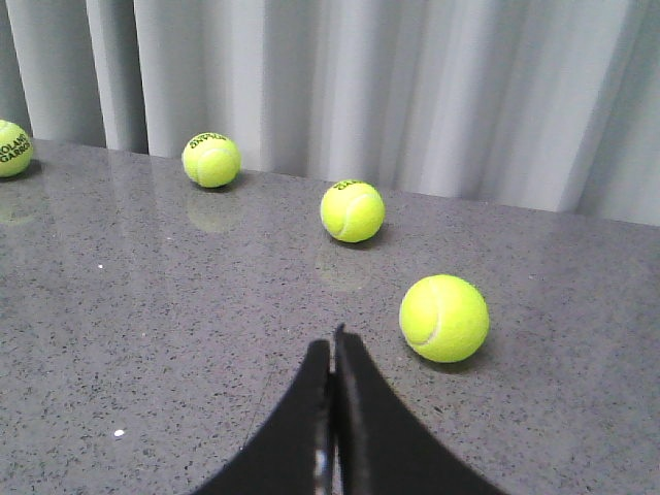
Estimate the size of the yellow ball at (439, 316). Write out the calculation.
True size ≈ 6.5 cm
Edge pixels: (403, 298), (483, 338)
Size in pixels = √((483 − 403)² + (338 − 298)²) = 89 px
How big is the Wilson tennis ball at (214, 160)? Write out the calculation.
True size ≈ 6.9 cm
Edge pixels: (182, 160), (240, 160)
Size in pixels = 240 − 182 = 58 px
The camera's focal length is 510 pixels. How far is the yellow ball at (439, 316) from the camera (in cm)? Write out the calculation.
Depth = focal length × true size / size in pixels = 510 × 6.5 / 89 = 37.2 cm
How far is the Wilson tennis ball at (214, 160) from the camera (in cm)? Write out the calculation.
Depth = focal length × true size / size in pixels = 510 × 6.9 / 58 = 60.7 cm
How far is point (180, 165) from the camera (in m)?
0.69
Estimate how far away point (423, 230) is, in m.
0.58
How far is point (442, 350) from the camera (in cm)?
37.3
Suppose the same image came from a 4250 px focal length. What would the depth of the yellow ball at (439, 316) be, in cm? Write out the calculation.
Depth = focal length × true size / size in pixels = 4250 × 6.5 / 89 = 310.4 cm
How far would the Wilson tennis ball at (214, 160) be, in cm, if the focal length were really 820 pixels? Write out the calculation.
Depth = focal length × true size / size in pixels = 820 × 6.9 / 58 = 97.6 cm
